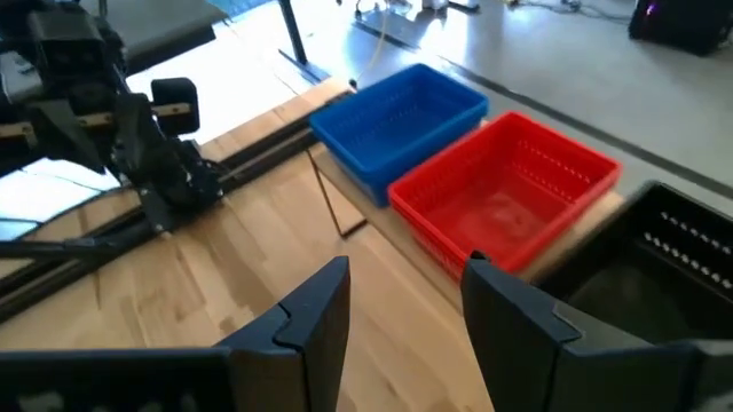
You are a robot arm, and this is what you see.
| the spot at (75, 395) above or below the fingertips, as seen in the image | Below. |
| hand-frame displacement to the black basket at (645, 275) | 20.1 cm to the right, then 9.4 cm down, then 15.3 cm forward. |
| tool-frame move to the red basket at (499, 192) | 11.5 cm to the right, then 6.0 cm down, then 25.5 cm forward. |
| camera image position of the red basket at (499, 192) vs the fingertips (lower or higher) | Higher. |
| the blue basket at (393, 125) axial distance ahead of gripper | 38.0 cm. |
